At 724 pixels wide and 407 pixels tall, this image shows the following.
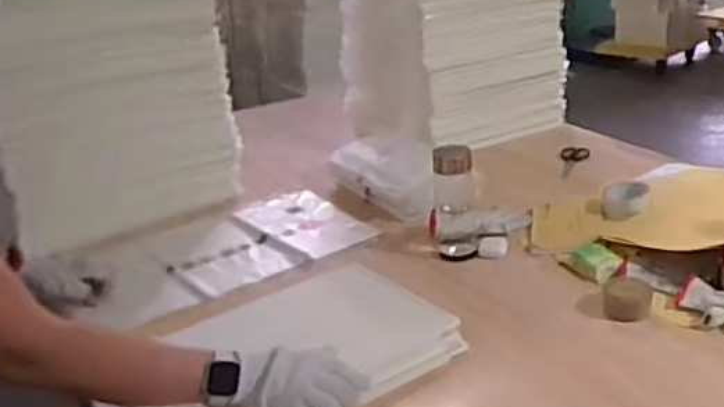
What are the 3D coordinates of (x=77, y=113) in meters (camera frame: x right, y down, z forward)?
(-0.431, -0.146, 1.409)

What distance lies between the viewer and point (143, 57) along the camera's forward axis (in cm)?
146.0

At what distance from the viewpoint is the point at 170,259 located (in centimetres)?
151.4

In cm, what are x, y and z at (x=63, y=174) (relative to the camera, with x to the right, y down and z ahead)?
(-44.6, -4.8, 140.0)

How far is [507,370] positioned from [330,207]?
1.995ft

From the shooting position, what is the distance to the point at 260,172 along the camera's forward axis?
5.725ft

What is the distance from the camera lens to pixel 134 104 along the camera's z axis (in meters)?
1.462

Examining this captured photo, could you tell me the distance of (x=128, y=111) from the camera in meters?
1.461

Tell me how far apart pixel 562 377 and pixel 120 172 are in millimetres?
841

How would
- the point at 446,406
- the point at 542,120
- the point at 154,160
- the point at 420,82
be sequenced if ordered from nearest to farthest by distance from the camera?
the point at 446,406 < the point at 154,160 < the point at 420,82 < the point at 542,120

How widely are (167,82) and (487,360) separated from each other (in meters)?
0.774

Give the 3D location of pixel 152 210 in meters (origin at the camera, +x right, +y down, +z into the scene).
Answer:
(-0.340, 0.010, 1.491)

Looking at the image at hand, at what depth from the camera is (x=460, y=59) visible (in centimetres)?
169.9

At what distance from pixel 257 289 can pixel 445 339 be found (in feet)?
1.196

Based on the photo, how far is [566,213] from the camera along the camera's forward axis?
4.620ft

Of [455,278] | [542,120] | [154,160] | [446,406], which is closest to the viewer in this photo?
[446,406]

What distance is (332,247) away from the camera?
1422mm

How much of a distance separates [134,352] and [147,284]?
0.458 metres

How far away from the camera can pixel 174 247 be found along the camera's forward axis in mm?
1518

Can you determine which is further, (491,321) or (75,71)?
(75,71)

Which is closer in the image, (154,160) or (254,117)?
(154,160)

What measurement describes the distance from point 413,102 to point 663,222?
1.989 feet

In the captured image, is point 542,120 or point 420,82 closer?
point 420,82
